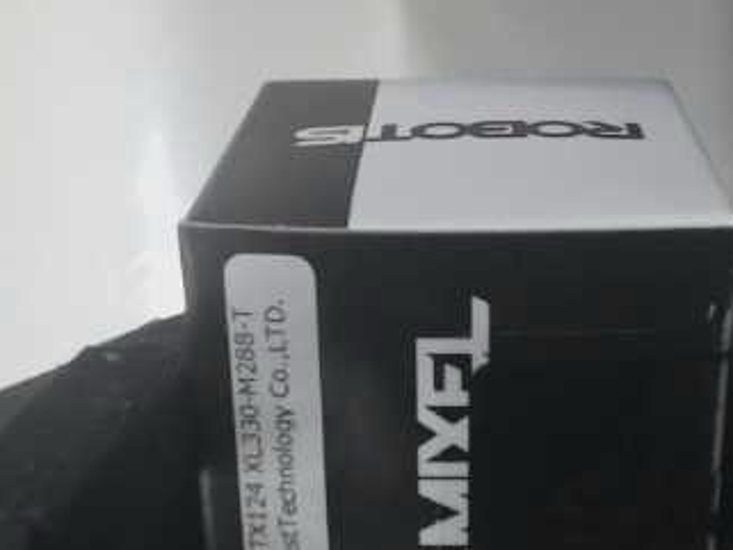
Roughly how far is point <496, 423> from point <622, 240> in the actual scene? Answer: Somewhere around 20 mm.
Roughly how far is point <444, 313> from point <544, 439> in the actual scene? Answer: Somewhere around 15 mm.
Roughly how far is point <528, 290> from point <1, 352> in the actual scene? Answer: Somewhere around 131 mm.
Which has more distance from the camera: point <670, 345> or point <1, 352>? Answer: It's point <1, 352>.
Please verify whether the lens is less than 80 mm from point <528, 290>. True or false? Answer: False
Estimate how far from the lens point <622, 240> is. Answer: Its depth is about 123 mm.
